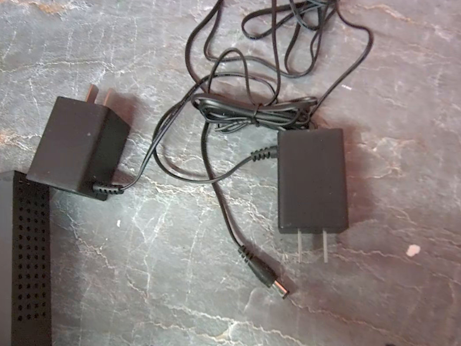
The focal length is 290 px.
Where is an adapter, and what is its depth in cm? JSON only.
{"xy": [84, 135], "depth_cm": 16.6}
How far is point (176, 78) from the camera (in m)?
0.198
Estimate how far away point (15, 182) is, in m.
0.165
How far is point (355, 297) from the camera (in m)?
0.159
